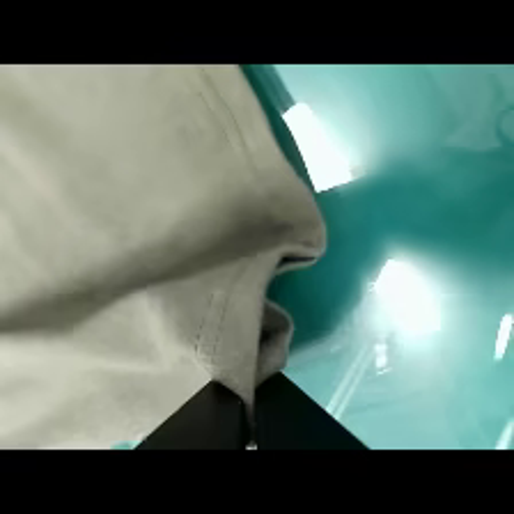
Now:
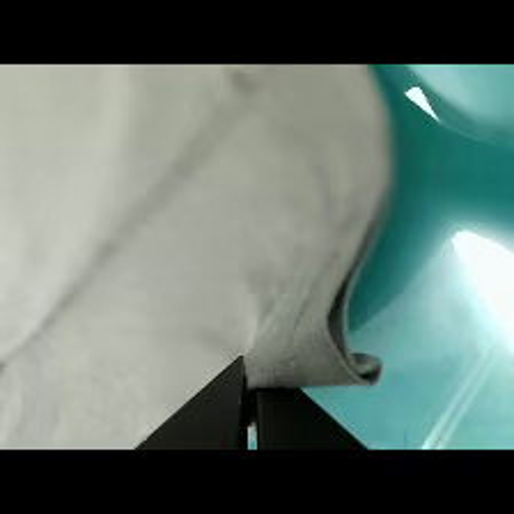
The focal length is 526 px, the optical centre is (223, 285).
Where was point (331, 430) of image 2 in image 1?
on the gripper
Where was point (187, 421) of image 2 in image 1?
on the gripper
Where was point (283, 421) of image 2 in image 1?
on the gripper
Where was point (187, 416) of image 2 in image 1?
on the gripper
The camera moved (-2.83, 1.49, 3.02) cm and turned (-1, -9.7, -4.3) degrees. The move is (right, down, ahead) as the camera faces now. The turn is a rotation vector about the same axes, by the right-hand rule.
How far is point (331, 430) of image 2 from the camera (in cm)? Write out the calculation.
Same point in image 1: it moves with the camera, so can't triangulate
Depth by eye ≈ 13.5 cm
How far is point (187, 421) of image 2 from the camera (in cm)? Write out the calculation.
Same point in image 1: it moves with the camera, so can't triangulate
Depth by eye ≈ 14.1 cm
